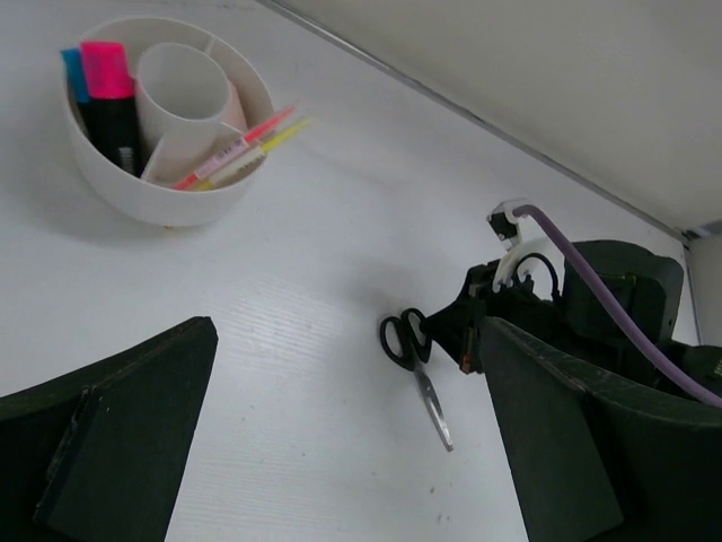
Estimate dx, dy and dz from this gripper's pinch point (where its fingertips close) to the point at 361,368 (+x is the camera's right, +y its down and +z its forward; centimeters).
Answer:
(0.3, 7.5, 29.4)

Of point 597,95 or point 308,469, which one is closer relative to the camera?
point 308,469

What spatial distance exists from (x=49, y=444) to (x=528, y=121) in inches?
28.22

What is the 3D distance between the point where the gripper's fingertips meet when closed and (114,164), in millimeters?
261

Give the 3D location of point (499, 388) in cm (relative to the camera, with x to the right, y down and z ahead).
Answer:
(4.0, 3.3, 13.0)

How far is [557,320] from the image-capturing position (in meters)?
0.338

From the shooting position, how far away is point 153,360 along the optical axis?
10.7cm

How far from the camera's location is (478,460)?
483 mm

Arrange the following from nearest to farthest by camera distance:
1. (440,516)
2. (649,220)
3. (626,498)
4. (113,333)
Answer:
(626,498) → (113,333) → (440,516) → (649,220)

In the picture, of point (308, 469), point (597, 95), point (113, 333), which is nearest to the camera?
point (113, 333)

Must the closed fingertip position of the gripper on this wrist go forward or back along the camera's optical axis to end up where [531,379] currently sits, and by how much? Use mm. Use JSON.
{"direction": "back", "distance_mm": 45}

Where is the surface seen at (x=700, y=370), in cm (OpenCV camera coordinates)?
(22.3, 6.2, 29.0)

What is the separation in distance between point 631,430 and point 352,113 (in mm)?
519

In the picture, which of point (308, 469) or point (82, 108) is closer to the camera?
point (82, 108)

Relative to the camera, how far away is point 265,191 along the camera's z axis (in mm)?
446

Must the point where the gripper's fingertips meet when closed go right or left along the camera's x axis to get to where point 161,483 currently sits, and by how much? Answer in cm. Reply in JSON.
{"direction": "left", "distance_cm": 4.6}

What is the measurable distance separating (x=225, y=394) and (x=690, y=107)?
69.3 centimetres

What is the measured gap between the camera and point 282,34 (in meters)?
0.514

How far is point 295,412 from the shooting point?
40.0cm

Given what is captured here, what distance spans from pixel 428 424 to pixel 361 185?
10.72 inches

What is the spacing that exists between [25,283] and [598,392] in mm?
387

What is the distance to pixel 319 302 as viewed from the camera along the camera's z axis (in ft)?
1.451

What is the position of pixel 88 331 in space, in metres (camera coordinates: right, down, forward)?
(-0.214, 0.042, 0.339)

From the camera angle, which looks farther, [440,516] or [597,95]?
[597,95]

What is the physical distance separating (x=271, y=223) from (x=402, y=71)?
1.052 feet

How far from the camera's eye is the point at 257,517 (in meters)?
0.361

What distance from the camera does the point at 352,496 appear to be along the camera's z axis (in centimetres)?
40.4
